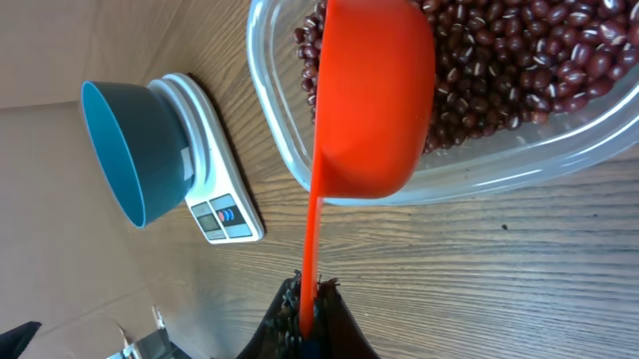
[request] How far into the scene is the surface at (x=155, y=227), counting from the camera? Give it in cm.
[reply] about 74.3 centimeters
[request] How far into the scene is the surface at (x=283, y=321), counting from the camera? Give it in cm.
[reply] about 6.7 centimeters
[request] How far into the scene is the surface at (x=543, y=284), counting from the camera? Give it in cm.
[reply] about 17.2 centimeters
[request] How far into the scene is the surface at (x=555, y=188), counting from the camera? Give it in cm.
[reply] about 15.5 centimeters
